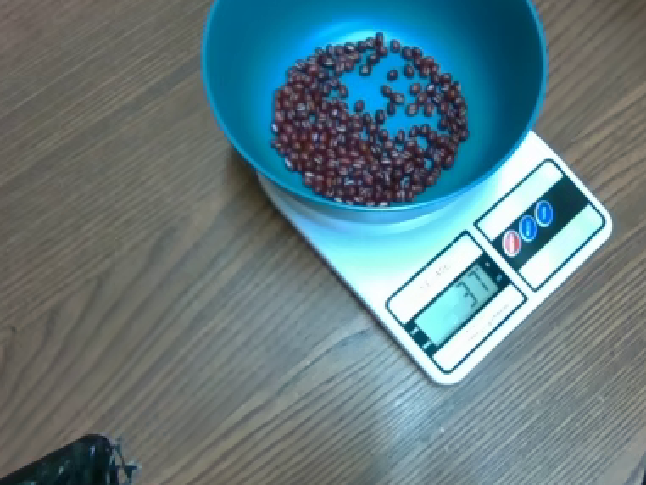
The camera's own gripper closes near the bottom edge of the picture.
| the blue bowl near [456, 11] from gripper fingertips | 28.7 cm |
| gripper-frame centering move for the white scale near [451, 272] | 3.7 cm right, then 6.9 cm down |
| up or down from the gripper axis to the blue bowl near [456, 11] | up |
